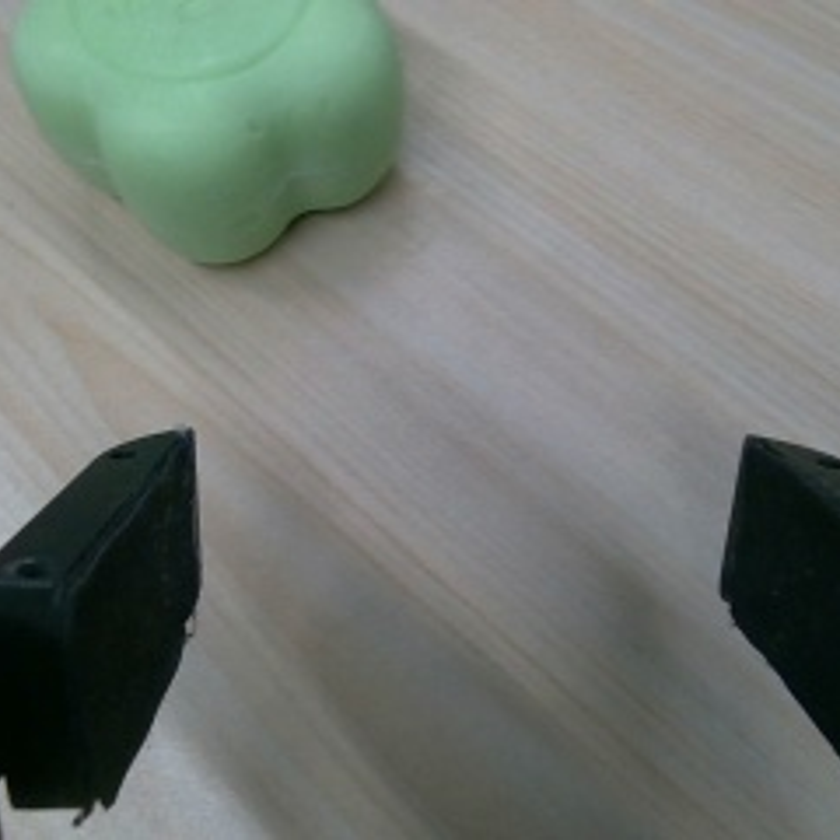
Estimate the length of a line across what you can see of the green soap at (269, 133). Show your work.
True size ≈ 6.0 cm
Endpoints: (43, 133), (400, 133)
Size in the image = 400 - 43 = 357 px
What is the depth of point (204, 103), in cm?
11.4
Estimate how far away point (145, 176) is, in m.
0.117
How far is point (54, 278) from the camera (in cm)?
14.6
